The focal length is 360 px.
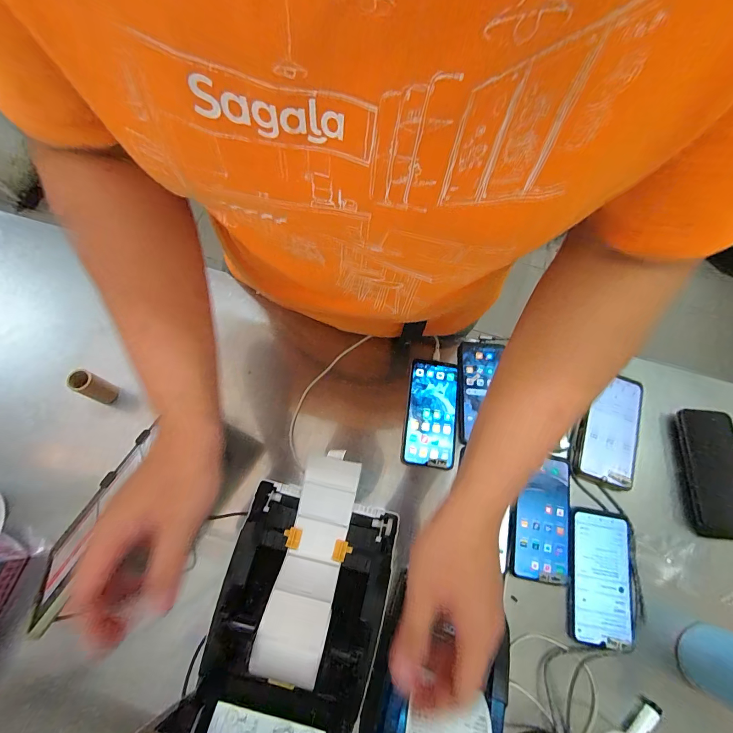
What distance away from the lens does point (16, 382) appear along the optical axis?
55.1 centimetres

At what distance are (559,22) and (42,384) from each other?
0.718 meters

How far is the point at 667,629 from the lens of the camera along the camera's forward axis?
0.463m

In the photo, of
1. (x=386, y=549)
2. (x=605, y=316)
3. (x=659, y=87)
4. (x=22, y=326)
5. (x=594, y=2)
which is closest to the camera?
(x=594, y=2)

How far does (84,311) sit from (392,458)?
626 mm

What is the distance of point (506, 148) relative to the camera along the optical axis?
0.617ft

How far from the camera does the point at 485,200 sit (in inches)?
8.37

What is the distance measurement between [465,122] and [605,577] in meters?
0.551

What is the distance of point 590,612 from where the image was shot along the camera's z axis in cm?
44.6

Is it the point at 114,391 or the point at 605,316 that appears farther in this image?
the point at 114,391

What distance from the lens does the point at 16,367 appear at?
0.563m

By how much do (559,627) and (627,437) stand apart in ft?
0.904

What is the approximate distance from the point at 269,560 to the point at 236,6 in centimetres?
44.4

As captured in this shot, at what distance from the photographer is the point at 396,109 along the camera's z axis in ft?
0.584

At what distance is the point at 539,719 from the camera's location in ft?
1.376

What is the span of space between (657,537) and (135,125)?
676 mm

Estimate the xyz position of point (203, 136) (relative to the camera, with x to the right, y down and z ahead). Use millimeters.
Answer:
(-91, -127, 206)

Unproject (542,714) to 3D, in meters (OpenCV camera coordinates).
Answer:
(0.212, 0.421, 0.422)

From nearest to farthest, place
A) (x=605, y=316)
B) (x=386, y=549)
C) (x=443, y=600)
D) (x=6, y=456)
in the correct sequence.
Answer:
1. (x=443, y=600)
2. (x=605, y=316)
3. (x=386, y=549)
4. (x=6, y=456)

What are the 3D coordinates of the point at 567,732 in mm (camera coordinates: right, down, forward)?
(234, 427, 407)

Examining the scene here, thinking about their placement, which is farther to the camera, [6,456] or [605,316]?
[6,456]

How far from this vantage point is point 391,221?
0.236 metres

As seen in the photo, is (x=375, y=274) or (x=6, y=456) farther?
(x=6, y=456)
